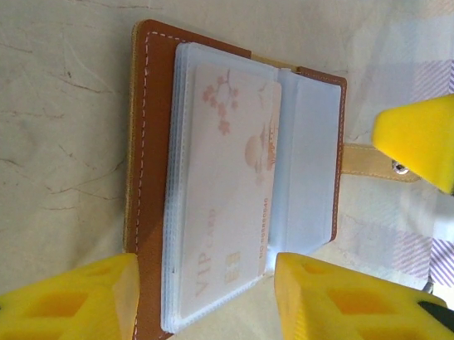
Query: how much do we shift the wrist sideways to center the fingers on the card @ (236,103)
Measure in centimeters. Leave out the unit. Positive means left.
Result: -1.1
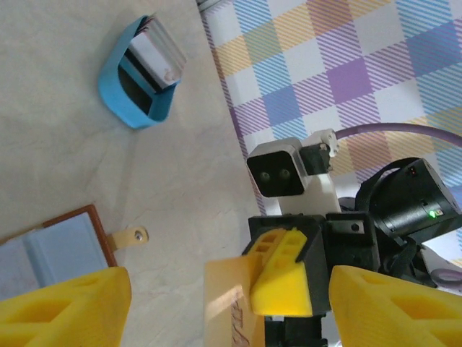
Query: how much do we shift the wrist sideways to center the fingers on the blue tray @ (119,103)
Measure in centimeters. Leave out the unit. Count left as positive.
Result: 13.9
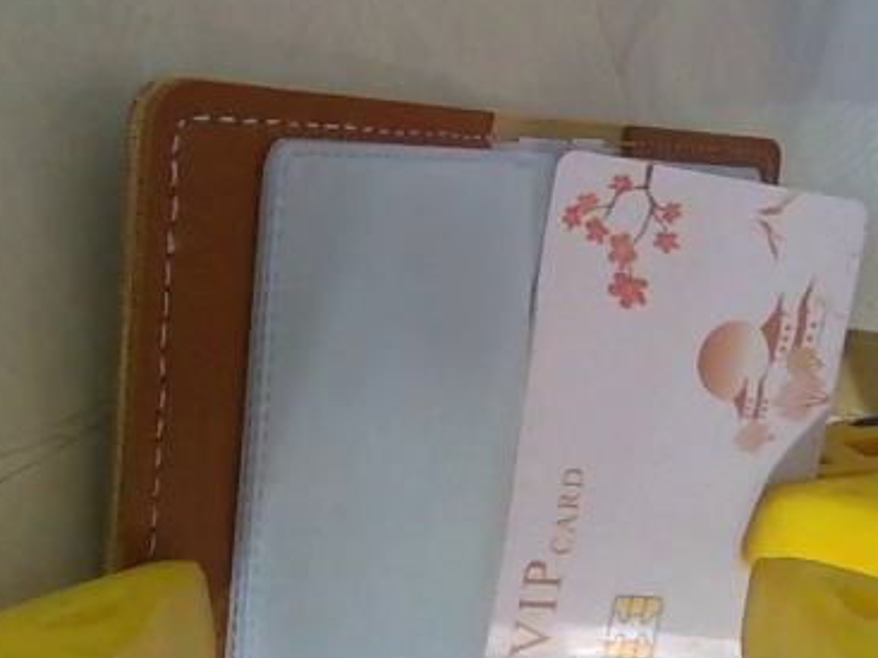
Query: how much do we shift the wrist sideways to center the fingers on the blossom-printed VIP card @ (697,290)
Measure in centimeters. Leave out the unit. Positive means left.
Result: -3.4
